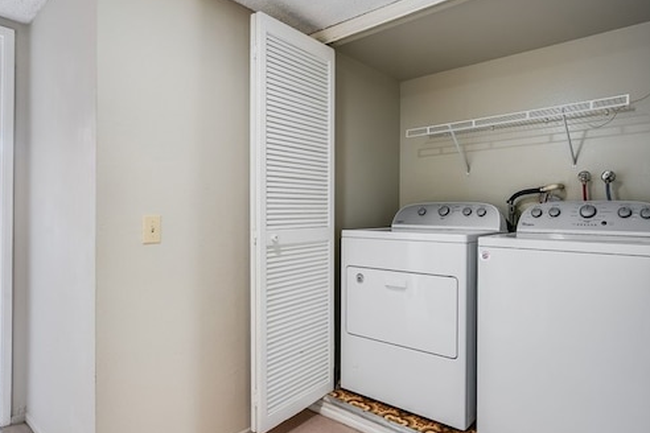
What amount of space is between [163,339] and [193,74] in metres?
1.18

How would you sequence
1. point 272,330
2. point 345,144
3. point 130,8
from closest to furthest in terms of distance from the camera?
point 130,8 → point 272,330 → point 345,144

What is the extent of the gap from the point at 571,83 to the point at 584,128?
11.0 inches

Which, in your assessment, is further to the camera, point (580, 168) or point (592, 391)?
point (580, 168)

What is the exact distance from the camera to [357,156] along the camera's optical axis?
103 inches

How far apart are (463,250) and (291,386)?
111 centimetres

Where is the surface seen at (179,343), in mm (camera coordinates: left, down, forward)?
(632, 560, 1766)

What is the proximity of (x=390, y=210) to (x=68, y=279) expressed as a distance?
6.52ft

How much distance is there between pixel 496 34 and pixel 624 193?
114cm

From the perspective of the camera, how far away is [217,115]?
1889 millimetres

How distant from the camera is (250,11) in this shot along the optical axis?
2.03m

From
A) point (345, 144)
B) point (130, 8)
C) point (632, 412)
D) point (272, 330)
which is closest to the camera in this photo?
point (632, 412)

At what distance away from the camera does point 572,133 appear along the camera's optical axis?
6.95ft

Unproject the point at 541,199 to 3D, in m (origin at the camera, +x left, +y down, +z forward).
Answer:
(-1.34, -0.10, 2.23)

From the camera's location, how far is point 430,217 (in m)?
2.40

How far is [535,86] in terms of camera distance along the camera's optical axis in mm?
2238

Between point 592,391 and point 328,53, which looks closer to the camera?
point 592,391

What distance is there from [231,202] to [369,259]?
80 cm

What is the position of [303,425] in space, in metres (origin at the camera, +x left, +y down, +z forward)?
(0.11, 1.13, 2.10)

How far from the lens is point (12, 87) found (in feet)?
7.42

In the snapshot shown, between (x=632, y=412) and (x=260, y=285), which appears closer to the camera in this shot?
(x=632, y=412)

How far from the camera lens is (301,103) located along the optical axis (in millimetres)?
2041

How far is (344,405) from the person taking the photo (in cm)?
215
